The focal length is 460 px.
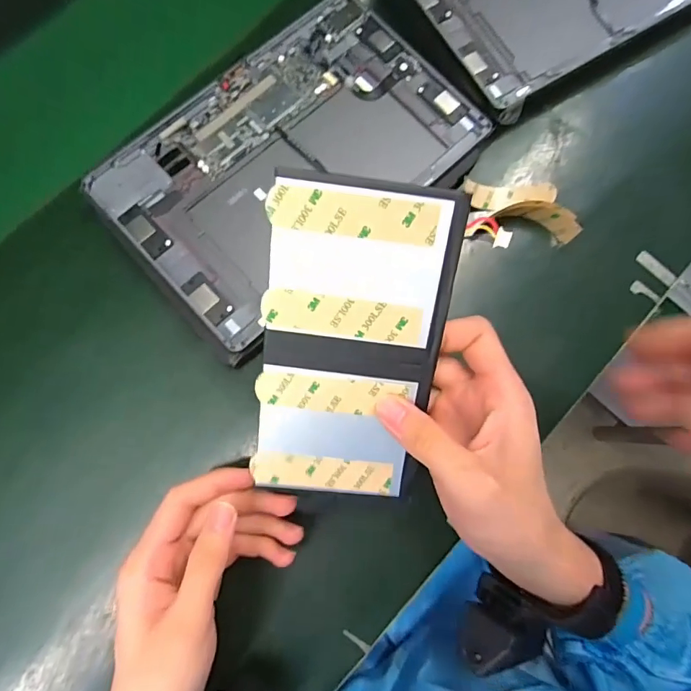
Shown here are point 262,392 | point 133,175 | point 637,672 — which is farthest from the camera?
point 133,175

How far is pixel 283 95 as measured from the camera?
13.46 inches

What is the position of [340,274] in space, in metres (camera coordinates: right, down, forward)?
(-0.002, -0.035, 0.224)

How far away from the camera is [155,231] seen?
1.054 feet

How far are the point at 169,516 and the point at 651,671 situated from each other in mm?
294

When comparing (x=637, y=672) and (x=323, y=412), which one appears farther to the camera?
(x=637, y=672)

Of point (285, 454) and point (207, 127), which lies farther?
point (207, 127)

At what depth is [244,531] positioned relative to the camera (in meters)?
0.294

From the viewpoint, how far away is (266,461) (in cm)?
26.0

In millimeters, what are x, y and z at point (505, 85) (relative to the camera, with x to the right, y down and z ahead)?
(123, -199, 348)

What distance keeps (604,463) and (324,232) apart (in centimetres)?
96.5

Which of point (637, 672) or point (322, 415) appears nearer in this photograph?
point (322, 415)

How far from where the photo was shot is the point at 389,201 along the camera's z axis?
0.692 ft

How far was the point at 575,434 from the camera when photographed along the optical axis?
101.1 cm

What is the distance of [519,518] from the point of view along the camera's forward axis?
0.745 ft

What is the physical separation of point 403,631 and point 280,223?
0.346 m

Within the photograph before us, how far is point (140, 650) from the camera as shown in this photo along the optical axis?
0.769 ft

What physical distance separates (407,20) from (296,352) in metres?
0.291

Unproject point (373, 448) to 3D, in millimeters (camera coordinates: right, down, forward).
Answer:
(16, 57, 259)

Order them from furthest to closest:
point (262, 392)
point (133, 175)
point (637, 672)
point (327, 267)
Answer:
point (133, 175)
point (637, 672)
point (262, 392)
point (327, 267)

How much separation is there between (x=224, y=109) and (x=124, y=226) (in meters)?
0.113

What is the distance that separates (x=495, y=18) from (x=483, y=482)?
0.360 metres

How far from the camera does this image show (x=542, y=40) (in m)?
0.358
